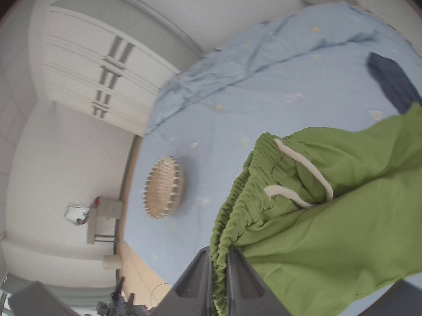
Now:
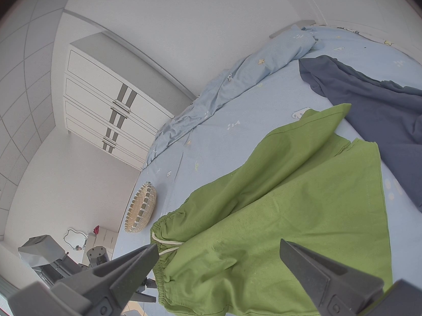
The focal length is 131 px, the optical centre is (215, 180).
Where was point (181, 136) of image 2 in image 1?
[201, 97]
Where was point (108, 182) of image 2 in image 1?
[102, 150]
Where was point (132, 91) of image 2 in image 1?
[128, 43]
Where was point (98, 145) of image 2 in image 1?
[87, 112]
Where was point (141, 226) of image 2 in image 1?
[172, 211]
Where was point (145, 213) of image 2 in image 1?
[177, 197]
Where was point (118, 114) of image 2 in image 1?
[110, 73]
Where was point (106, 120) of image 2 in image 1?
[96, 82]
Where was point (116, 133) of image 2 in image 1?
[108, 95]
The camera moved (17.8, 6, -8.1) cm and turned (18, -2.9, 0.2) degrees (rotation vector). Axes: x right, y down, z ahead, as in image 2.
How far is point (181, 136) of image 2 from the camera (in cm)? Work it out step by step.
In image 1: (201, 97)
Lens distortion: too large to triangulate
Depth by eye ≈ 80.1 cm
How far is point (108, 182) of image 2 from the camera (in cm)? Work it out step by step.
In image 1: (102, 150)
Lens distortion: too large to triangulate
Depth by eye ≈ 257.1 cm
